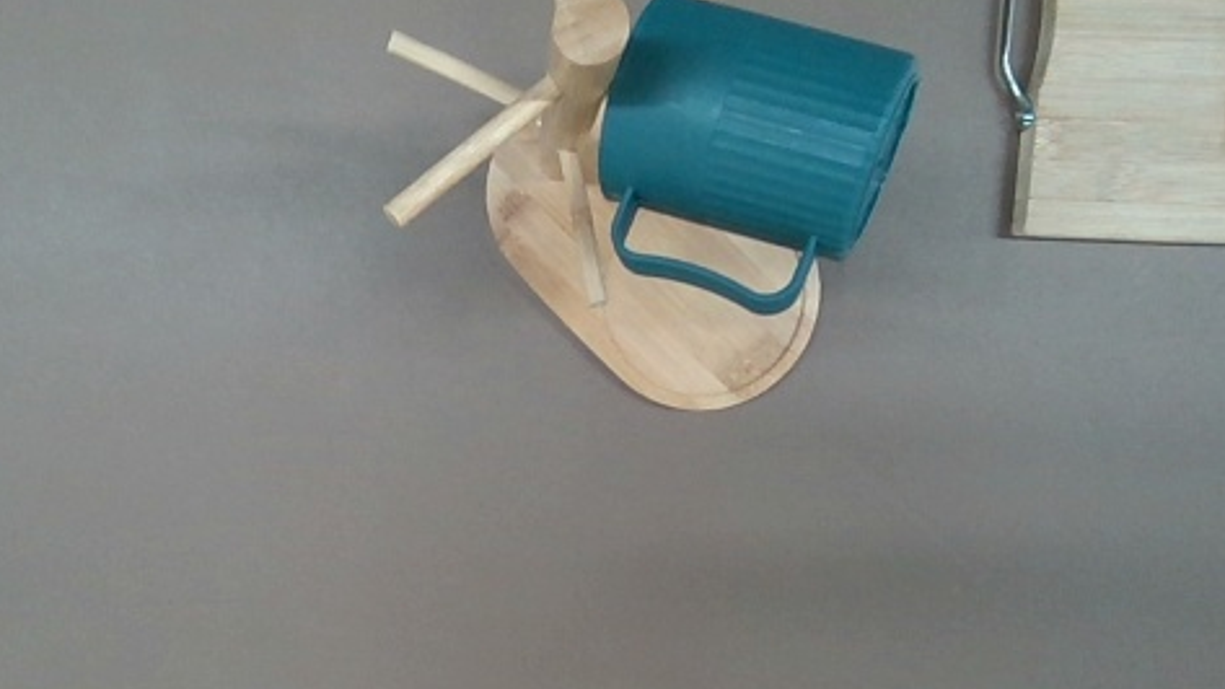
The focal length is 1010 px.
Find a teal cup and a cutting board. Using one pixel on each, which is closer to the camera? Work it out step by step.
Teal cup: at (752, 125), depth ~ 35.0 cm
Cutting board: at (1133, 151), depth ~ 57.1 cm
Depths: 35.0 < 57.1
Answer: teal cup
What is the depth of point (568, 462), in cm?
62.4
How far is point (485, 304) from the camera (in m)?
0.61
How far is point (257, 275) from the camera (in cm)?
61.4
